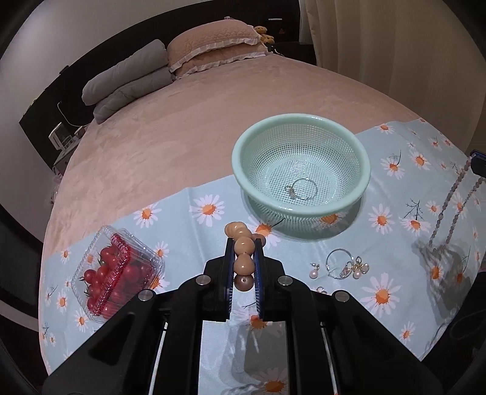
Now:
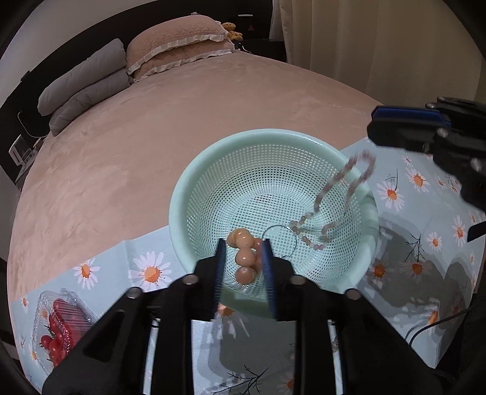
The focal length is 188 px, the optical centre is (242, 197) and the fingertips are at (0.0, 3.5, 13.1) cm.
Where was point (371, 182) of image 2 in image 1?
[375, 156]
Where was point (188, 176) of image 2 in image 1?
[243, 140]
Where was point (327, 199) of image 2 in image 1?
[339, 163]
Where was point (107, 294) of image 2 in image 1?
[165, 229]
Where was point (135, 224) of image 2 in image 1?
[196, 177]
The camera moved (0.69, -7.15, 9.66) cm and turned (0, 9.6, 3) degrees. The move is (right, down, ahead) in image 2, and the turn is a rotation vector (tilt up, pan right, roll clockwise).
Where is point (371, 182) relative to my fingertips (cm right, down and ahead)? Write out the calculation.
In image 1: (375, 156)
Lens distortion: too large to triangulate
Depth by eye ≈ 25.6 cm
Right of the camera ≈ 21.3 cm
Down from the camera ≈ -2.5 cm
From the fingertips = (right, down, depth) − fingertips = (21.3, -2.5, 25.6) − (0.0, 3.5, 13.1) = (21.3, -6.0, 12.5) cm
Is that point where the fingertips would close? no
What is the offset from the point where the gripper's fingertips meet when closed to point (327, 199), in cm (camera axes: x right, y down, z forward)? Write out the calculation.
In image 1: (339, 163)
Lens distortion: too large to triangulate
Depth by eye ≈ 23.1 cm
Right of the camera ≈ 11.2 cm
Down from the camera ≈ 0.2 cm
From the fingertips = (right, down, depth) − fingertips = (11.2, 0.2, 23.1) − (0.0, 3.5, 13.1) = (11.2, -3.3, 10.0) cm
Is that point where the fingertips would close? no
